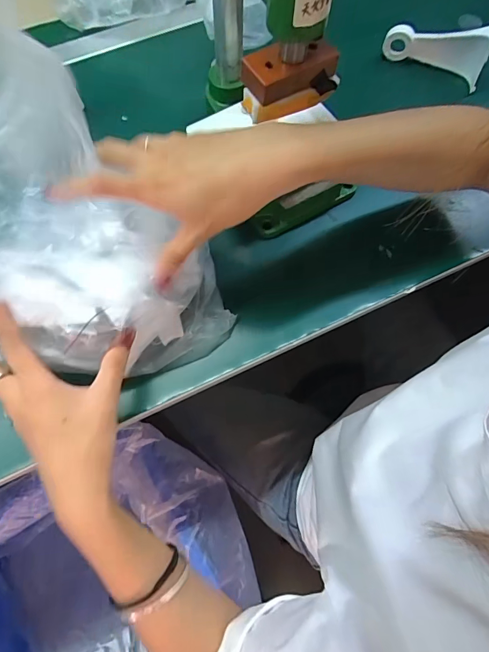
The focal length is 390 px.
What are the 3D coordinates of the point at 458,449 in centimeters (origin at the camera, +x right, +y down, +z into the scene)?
(14.1, 8.2, 26.4)

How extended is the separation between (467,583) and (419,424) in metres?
0.138

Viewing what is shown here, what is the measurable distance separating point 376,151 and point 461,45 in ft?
0.991

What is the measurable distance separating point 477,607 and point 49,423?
259 millimetres

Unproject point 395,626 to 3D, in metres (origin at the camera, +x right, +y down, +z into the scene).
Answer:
(0.074, 0.148, 0.198)

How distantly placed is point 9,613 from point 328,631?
77.6cm

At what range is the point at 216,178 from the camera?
254mm

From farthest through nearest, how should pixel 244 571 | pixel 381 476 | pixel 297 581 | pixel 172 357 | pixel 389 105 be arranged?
1. pixel 297 581
2. pixel 244 571
3. pixel 389 105
4. pixel 172 357
5. pixel 381 476

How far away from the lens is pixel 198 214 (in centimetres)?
27.7

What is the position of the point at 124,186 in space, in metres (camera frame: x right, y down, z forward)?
(-0.086, -0.100, 0.274)

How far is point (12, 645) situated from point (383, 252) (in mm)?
890

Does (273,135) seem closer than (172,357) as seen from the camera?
Yes

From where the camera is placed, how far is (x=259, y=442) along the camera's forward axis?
620 millimetres

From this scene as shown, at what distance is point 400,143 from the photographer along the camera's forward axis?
283mm

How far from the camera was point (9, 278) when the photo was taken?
25.5 cm

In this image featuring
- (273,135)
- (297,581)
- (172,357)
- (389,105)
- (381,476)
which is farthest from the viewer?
(297,581)

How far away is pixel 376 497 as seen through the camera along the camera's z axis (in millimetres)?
290

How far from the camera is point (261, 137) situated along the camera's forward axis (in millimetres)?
256

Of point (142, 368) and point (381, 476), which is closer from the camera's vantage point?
point (381, 476)

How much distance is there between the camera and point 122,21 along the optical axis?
0.474m

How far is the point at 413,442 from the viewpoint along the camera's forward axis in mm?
300

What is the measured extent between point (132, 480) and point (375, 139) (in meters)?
0.518

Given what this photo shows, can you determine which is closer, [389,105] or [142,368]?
[142,368]
